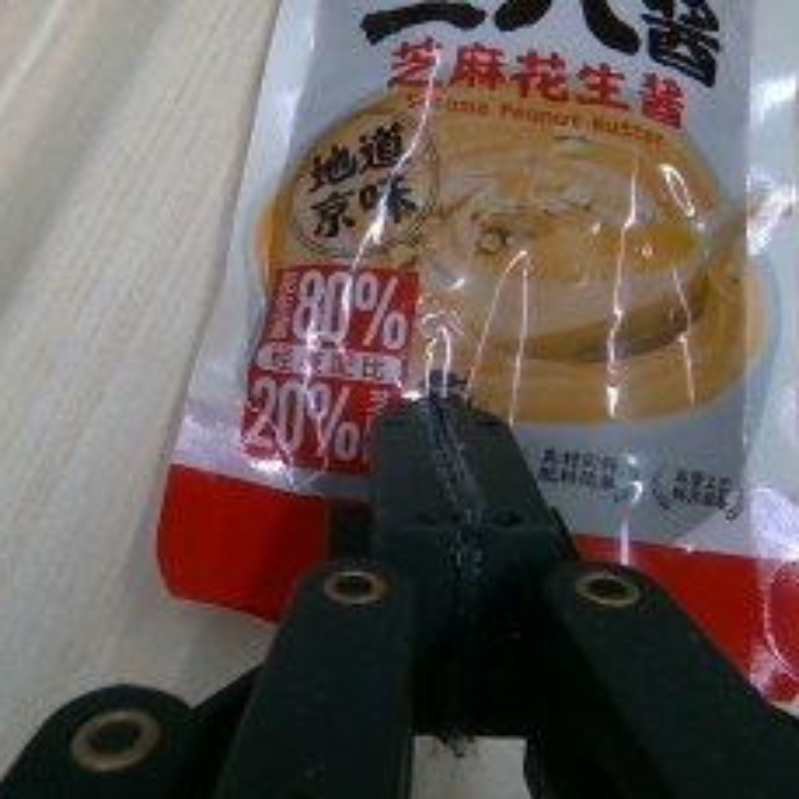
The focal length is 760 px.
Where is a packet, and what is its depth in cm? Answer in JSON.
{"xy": [511, 245], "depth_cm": 10.8}
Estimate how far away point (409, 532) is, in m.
0.07
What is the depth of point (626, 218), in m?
0.11
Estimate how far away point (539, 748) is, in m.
0.07
